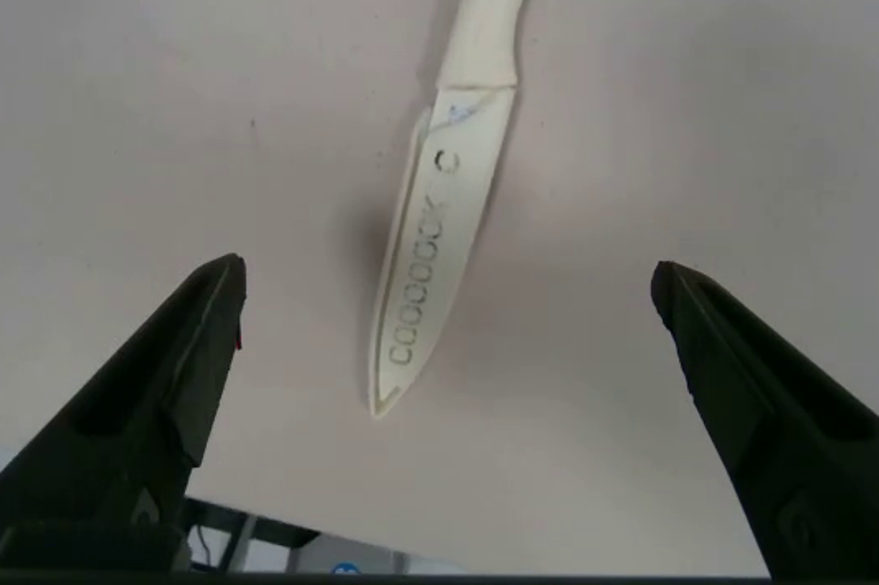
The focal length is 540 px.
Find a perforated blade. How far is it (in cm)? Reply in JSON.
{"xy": [440, 238], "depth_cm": 16.9}
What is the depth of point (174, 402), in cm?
8.4
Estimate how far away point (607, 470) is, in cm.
18.4
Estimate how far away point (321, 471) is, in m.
0.186
